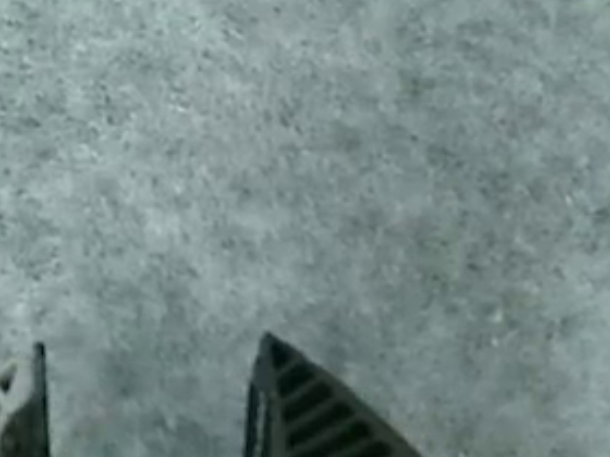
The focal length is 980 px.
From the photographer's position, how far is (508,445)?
0.176m

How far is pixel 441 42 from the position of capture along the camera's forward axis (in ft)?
0.622

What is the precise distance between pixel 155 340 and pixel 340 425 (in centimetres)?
5.4

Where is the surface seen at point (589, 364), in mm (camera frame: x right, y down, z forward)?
(50, 24, 183)

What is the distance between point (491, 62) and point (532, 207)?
2.8 cm

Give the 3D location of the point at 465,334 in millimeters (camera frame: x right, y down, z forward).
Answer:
(28, 19, 178)

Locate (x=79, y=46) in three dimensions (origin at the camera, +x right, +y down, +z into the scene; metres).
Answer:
(-0.039, -0.032, 0.170)

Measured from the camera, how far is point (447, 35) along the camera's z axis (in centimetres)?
19.0

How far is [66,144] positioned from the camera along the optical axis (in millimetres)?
165

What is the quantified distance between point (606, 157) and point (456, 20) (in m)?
0.038

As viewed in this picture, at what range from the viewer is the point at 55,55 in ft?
0.551

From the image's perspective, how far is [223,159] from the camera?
172 mm

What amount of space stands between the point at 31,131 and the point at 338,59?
2.26 inches

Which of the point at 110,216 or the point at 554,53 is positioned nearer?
the point at 110,216

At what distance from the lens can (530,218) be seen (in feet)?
0.611

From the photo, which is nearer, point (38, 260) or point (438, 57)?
point (38, 260)

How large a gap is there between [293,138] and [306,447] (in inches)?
3.01

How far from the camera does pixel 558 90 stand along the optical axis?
0.194m

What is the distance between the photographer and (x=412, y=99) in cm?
18.5

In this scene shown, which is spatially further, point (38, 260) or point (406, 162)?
point (406, 162)

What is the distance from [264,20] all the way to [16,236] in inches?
2.36
